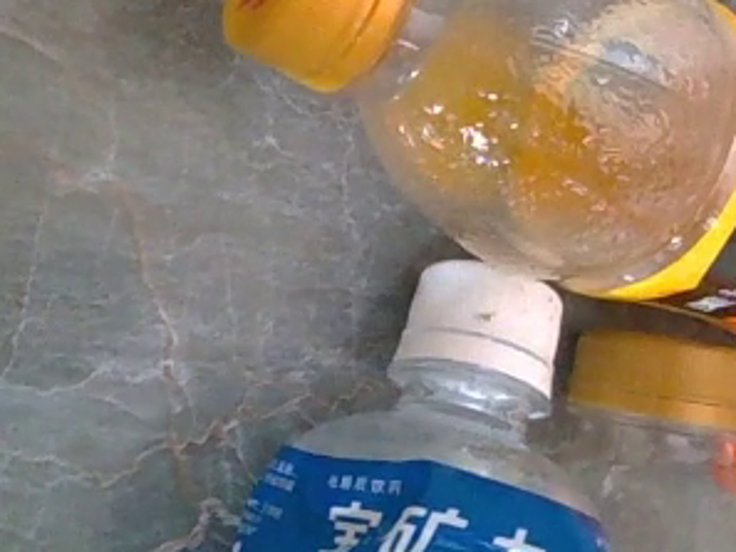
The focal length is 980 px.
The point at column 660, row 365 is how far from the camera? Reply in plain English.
Its depth is about 7.8 inches.

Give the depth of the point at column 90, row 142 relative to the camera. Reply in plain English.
I'd say 6.6 inches.

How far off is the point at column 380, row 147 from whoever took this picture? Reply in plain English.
Estimated at 6.7 inches.

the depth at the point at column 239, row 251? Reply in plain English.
7.2 inches or so.

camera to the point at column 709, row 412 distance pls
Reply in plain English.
That's 7.8 inches.

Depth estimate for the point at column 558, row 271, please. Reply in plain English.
The camera is 6.9 inches from the point at column 558, row 271.

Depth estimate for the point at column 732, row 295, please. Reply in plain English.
Depth: 7.4 inches.

